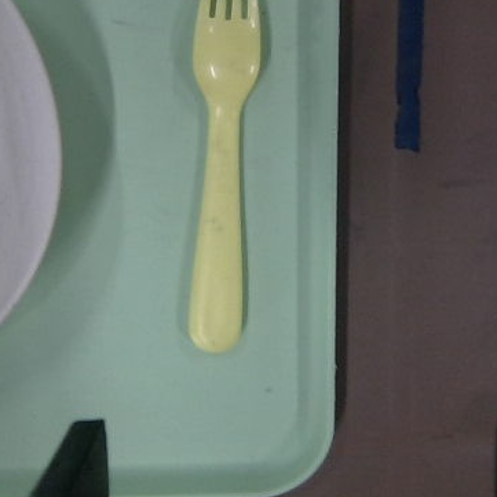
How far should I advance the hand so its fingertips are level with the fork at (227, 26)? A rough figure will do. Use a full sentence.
To be level with the fork at (227, 26), the gripper must still advance 4 in.

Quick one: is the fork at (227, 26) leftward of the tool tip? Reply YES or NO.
YES

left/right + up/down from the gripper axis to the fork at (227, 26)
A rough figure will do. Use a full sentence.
To center the fork at (227, 26) on the tool axis, the gripper moves 1 in to the left and 5 in up.

